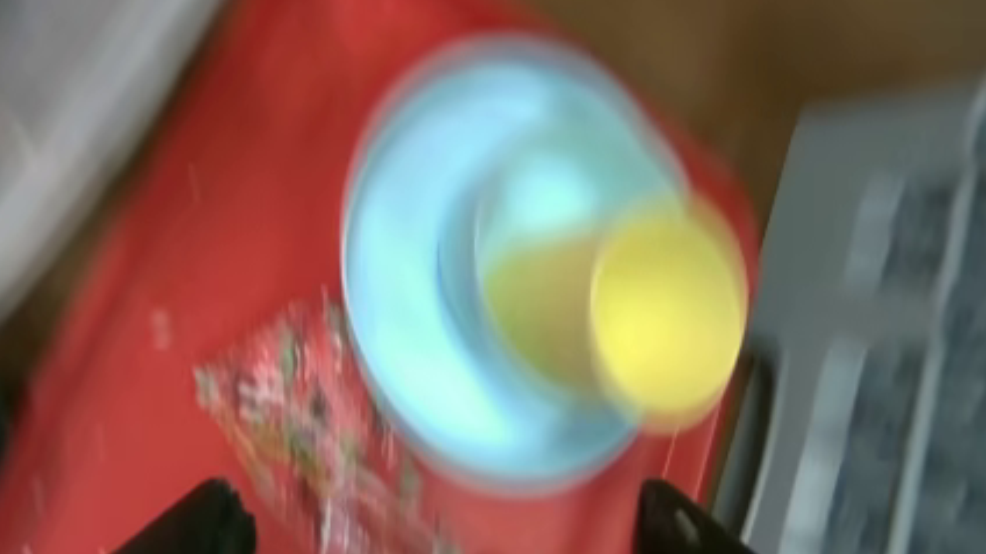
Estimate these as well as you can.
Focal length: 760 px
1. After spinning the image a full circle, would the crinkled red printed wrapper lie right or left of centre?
left
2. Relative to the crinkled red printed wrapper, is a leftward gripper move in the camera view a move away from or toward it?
toward
